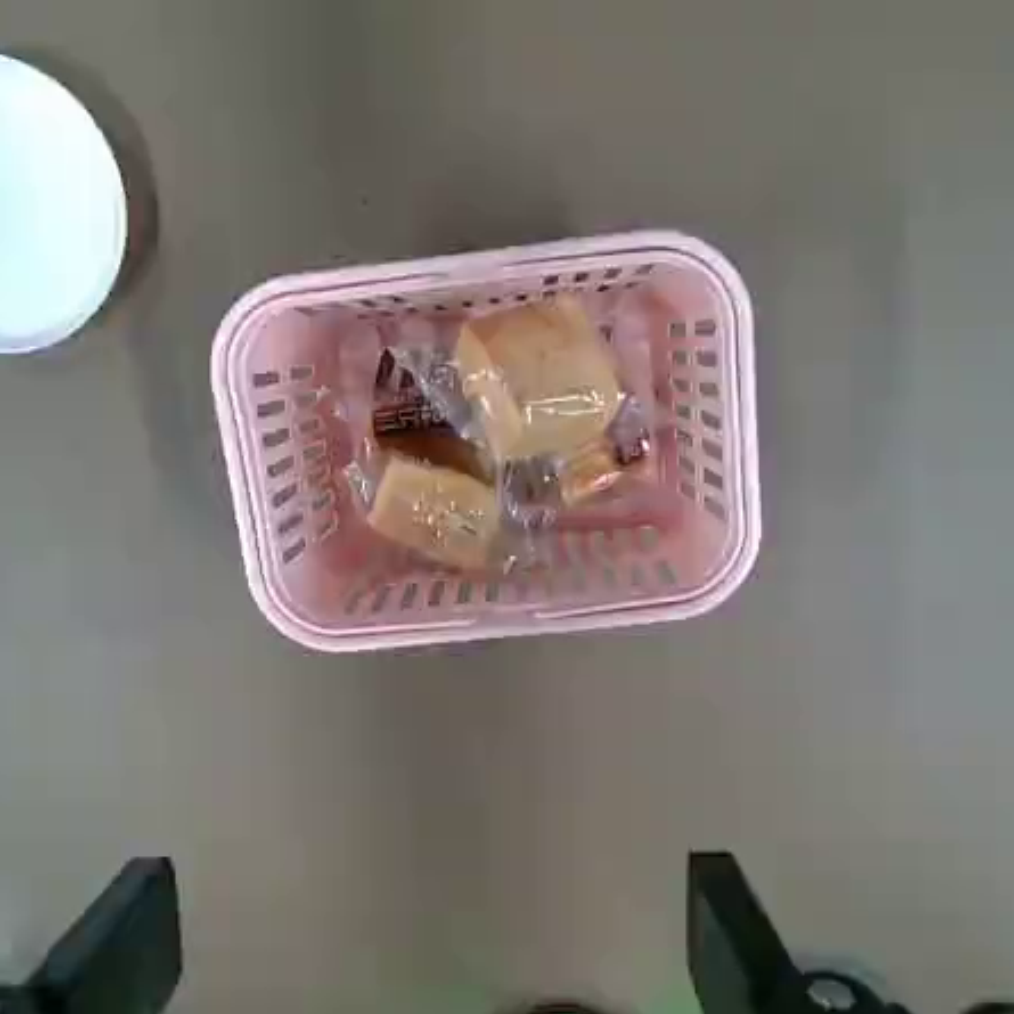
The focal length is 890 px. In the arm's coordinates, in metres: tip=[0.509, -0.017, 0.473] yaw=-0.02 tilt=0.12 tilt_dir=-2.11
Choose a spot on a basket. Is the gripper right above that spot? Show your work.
Basket: at (486, 620)
Where the gripper would land: (516, 489)
Gap right in the picture ≈ -0.014 m
Gap up in the picture ≈ -0.055 m
Picture right, in the arm's axes = (cos(yaw), sin(yaw)) = (cos(-0.02), sin(-0.02)) = (1.000, -0.020)
Picture up, in the arm's axes = (-sin(yaw), cos(yaw)) = (0.020, 1.000)
Move = gap right × picture right + gap up × picture up = -0.014 × (1.000, -0.020) + (-0.055) × (0.020, 1.000) = (-0.015, -0.055) m
Goal = tip + move = (0.509, -0.017) + (-0.015, -0.055) = (0.494, -0.072) m
Length of the move = √((-0.015)² + (-0.055)²) = 0.057 m
Lined up (within 0.02 m)? 0.057 ≥ 0.02, so no
